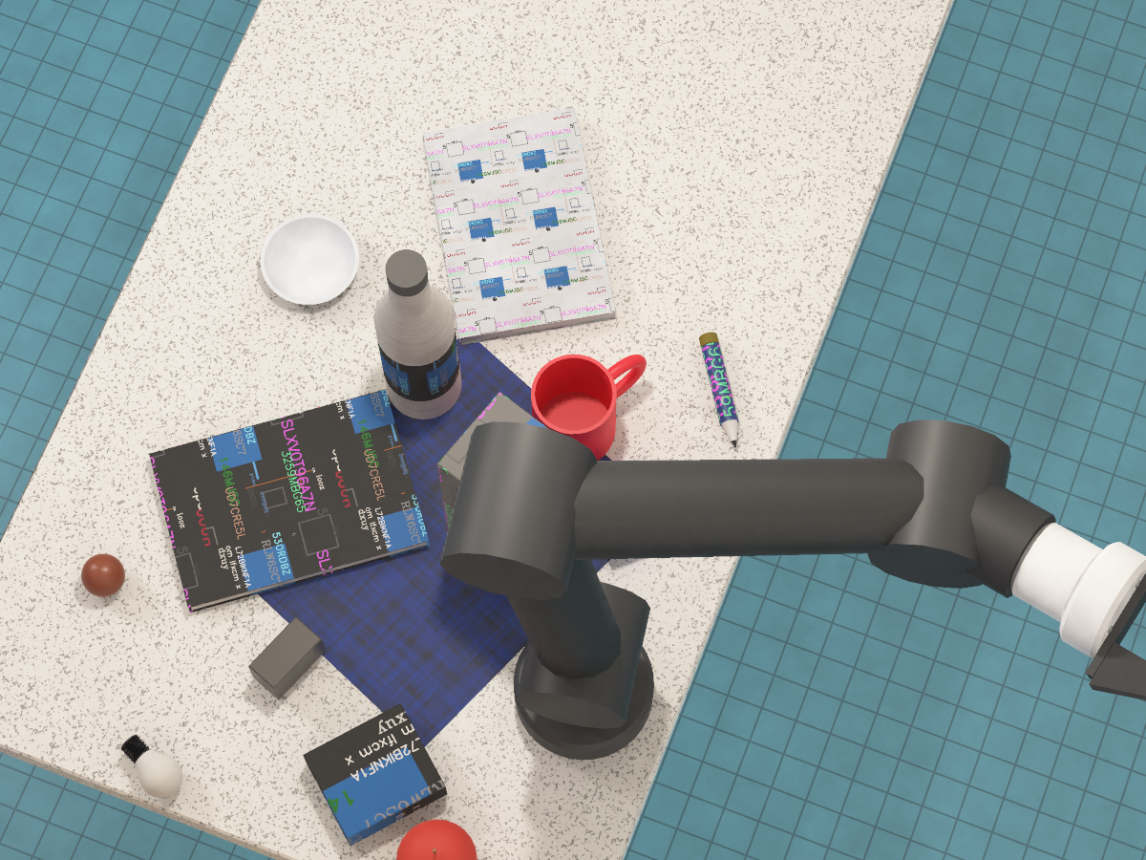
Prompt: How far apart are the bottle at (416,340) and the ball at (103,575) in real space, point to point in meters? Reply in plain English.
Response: The distance separating the bottle at (416,340) and the ball at (103,575) is roughly 0.31m.

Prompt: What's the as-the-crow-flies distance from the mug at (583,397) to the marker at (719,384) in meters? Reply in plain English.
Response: The actual distance between the mug at (583,397) and the marker at (719,384) is close to 0.11m.

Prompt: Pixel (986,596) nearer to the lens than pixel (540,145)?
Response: no

